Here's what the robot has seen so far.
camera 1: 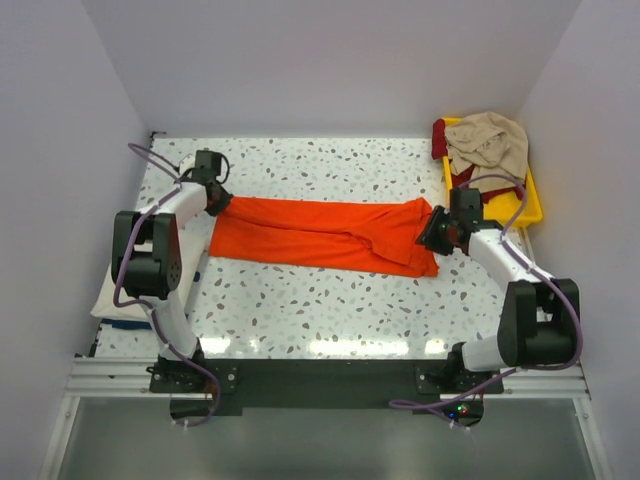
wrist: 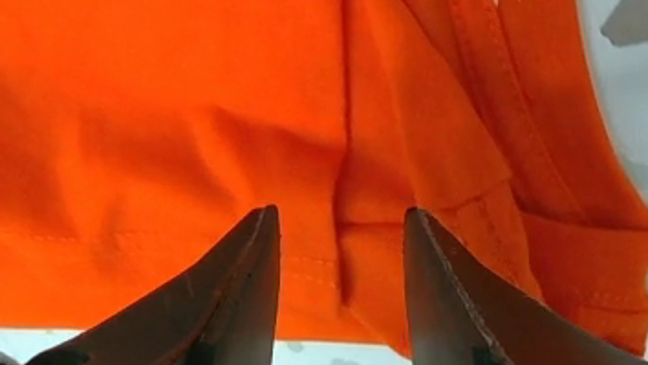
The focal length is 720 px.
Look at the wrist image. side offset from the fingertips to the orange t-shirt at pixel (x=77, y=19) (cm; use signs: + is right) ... -8.0
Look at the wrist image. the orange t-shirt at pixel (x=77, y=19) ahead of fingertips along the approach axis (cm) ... 8.5
